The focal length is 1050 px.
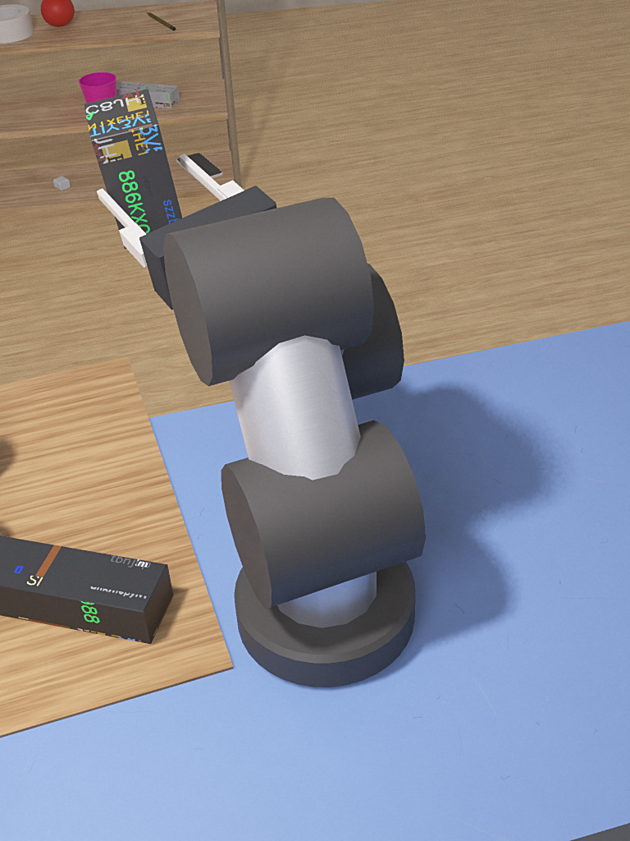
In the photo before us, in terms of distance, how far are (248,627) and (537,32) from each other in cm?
309.9

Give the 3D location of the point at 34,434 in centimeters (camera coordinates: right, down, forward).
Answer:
(-25.7, 1.2, 96.2)

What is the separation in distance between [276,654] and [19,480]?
31.8 cm

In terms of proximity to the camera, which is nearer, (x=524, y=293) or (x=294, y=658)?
(x=294, y=658)

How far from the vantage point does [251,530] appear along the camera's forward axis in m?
0.68

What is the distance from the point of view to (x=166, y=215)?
1011 millimetres

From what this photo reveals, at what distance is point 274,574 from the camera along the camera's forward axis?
0.66 meters

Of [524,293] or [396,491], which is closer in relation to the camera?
[396,491]

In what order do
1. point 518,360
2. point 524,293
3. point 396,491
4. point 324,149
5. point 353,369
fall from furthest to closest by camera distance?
point 324,149 → point 524,293 → point 518,360 → point 353,369 → point 396,491

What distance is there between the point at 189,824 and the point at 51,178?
2.29 metres

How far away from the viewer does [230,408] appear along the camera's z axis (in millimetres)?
983

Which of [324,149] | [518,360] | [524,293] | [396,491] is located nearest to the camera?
[396,491]

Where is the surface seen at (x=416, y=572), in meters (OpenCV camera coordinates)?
(0.079, 0.118, 0.817)

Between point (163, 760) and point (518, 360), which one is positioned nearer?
point (163, 760)

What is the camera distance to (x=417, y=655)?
756 mm

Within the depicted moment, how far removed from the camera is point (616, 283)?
223.9cm

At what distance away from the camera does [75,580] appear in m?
0.77

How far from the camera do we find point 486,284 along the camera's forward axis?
225.7 cm

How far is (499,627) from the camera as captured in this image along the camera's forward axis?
77.2cm

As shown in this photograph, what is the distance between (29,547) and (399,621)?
288 millimetres

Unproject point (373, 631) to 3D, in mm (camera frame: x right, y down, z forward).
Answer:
(41, 146, 730)

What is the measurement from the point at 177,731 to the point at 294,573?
0.15 metres

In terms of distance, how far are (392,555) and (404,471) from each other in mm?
58
